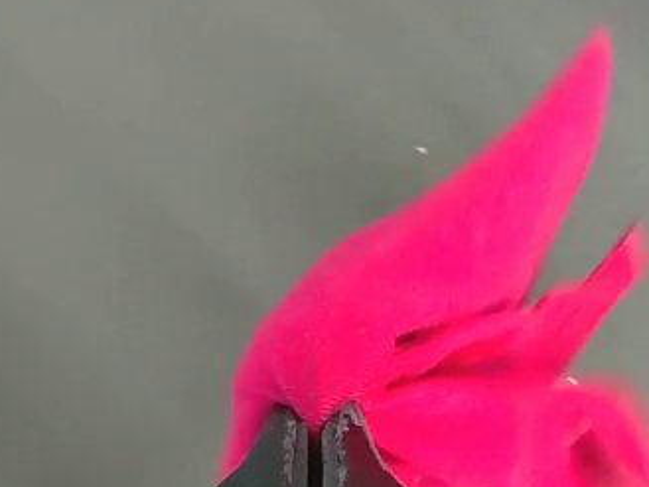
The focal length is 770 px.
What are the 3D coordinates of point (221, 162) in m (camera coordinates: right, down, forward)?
(-0.070, -0.054, 0.532)

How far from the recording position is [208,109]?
1.769 ft

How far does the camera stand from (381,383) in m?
0.14

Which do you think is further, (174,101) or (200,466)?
(174,101)

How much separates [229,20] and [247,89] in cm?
5.1

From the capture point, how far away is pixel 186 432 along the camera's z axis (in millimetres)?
497

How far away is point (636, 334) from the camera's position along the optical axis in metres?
0.52

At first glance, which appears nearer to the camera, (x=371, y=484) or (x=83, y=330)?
(x=371, y=484)

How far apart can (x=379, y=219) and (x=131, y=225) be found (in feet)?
0.55

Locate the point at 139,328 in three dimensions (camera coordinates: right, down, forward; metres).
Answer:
(-0.124, 0.057, 0.509)

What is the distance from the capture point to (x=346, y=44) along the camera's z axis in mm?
552

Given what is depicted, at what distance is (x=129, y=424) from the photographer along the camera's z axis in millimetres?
496

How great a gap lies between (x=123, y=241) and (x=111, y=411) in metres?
0.11

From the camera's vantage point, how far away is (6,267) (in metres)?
0.51

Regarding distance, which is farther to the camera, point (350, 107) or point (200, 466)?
point (350, 107)

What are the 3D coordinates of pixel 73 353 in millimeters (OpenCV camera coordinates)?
(-167, 73, 504)

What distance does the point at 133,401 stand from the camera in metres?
0.50

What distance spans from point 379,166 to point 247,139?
92 millimetres

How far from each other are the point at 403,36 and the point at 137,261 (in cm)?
24.1

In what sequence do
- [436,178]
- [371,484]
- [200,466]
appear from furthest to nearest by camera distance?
[436,178] → [200,466] → [371,484]

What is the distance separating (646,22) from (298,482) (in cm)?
55.1

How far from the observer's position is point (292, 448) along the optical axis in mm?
112

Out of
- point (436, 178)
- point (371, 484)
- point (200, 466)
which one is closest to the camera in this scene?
point (371, 484)
